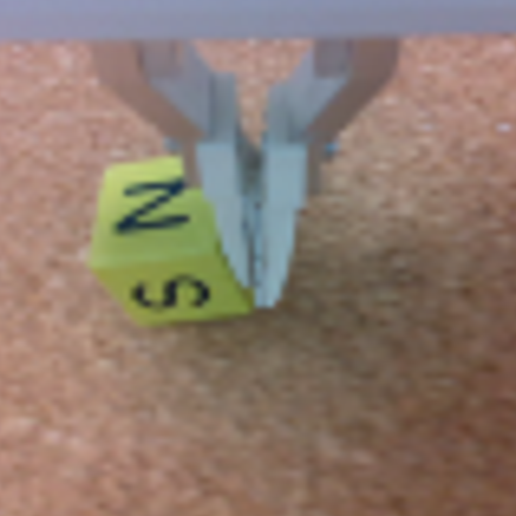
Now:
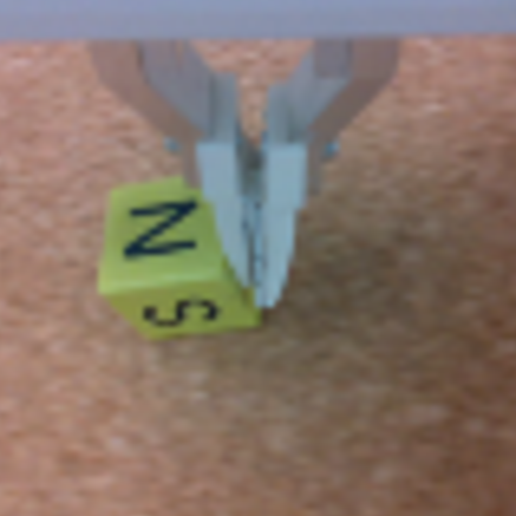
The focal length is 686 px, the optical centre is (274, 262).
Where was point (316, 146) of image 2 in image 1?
moved
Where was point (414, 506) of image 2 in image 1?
out of view
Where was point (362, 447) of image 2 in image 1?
out of view
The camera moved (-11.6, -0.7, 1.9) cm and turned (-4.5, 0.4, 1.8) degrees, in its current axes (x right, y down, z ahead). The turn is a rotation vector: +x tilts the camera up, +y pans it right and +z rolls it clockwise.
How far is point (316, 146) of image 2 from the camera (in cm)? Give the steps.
Same point in image 1: it moved, so can't triangulate
Depth by eye ≈ 19.9 cm
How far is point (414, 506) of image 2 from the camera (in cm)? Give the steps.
Same point in image 1: out of view, so can't triangulate
Depth by eye ≈ 16.9 cm
